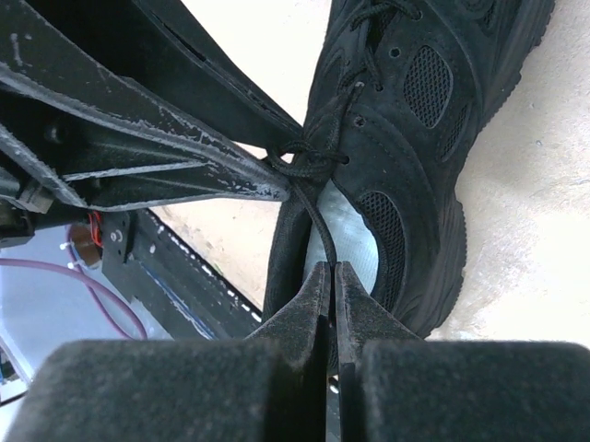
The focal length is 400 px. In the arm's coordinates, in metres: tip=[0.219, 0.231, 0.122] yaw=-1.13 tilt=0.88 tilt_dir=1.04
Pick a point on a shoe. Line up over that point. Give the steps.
Shoe: pixel (418, 74)
Spot straight below the gripper: (364, 254)
Gap right in the picture: about 0.017 m
Gap up in the picture: about 0.072 m
Picture right, in the arm's axes = (cos(yaw), sin(yaw)) = (cos(-1.13), sin(-1.13)) = (0.427, -0.904)
Picture up, in the arm's axes = (-sin(yaw), cos(yaw)) = (0.904, 0.427)
Move = gap right * picture right + gap up * picture up = 0.017 * (0.427, -0.904) + 0.072 * (0.904, 0.427) = (0.072, 0.015) m
Goal = tip + move = (0.219, 0.231) + (0.072, 0.015) = (0.291, 0.246) m
Length of the move = sqrt(0.072^2 + 0.015^2) = 0.074 m
Lined up before the move (within 0.02 m)? 0.074 >= 0.02, so no
